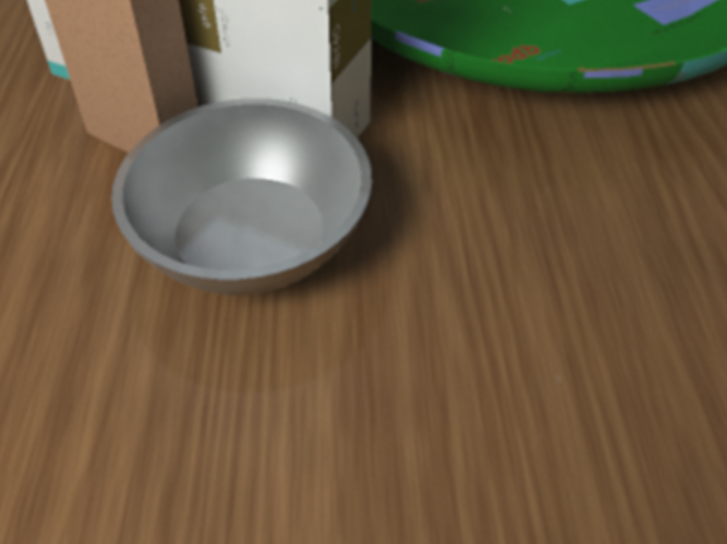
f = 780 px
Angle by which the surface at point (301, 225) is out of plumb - 90 deg
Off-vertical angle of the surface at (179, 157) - 29 deg
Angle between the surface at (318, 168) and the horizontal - 56 deg
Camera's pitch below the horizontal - 50 deg
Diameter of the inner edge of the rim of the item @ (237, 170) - 3.3 in
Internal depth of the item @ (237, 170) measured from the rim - 1.0 in
